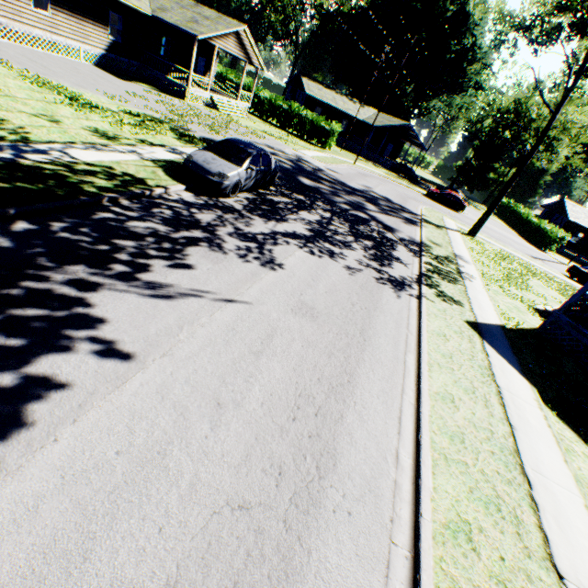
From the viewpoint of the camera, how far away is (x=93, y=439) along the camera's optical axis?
339 cm

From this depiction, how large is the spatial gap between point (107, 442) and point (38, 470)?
62cm

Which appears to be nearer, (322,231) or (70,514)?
(70,514)

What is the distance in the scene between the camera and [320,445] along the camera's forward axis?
4.43 metres

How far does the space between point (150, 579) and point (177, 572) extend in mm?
239

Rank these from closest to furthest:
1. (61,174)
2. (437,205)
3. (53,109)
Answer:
(61,174) → (53,109) → (437,205)

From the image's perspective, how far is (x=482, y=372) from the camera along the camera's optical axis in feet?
25.4

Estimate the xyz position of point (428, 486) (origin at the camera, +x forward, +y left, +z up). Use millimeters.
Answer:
(4449, -2037, -2913)

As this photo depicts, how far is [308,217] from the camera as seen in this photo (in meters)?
12.7

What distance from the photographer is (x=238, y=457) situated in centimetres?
385

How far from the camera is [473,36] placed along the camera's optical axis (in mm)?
54156

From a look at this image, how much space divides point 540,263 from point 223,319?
1311 inches

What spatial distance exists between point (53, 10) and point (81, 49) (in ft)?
7.56

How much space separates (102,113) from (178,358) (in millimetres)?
14267

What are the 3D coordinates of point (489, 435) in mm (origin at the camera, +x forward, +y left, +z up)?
(5867, -3896, -2833)

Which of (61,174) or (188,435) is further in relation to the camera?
(61,174)

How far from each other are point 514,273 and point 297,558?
22643 millimetres

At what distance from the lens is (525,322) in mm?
12609

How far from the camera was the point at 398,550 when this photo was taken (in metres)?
3.70

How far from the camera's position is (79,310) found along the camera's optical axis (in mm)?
4676

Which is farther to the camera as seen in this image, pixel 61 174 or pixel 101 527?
pixel 61 174

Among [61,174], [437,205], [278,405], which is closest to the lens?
[278,405]

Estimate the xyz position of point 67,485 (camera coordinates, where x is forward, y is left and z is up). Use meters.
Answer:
(3.00, 2.31, -1.95)
